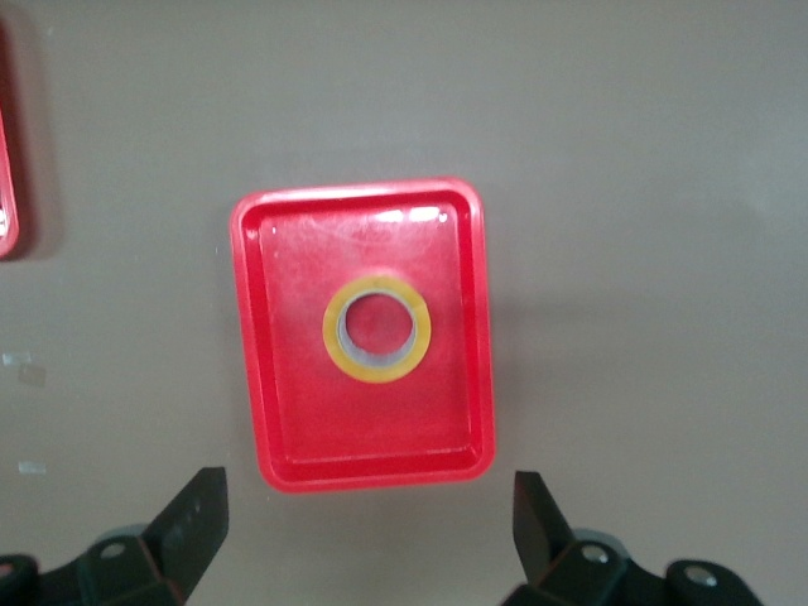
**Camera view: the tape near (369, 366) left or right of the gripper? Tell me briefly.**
The tape near (369, 366)? left.

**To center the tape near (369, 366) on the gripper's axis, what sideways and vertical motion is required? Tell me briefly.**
You'd move 1.0 inches to the left and 1.8 inches down.

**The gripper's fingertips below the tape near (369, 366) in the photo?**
Yes.

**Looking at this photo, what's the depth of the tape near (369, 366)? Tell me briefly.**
It's 20.2 inches away.

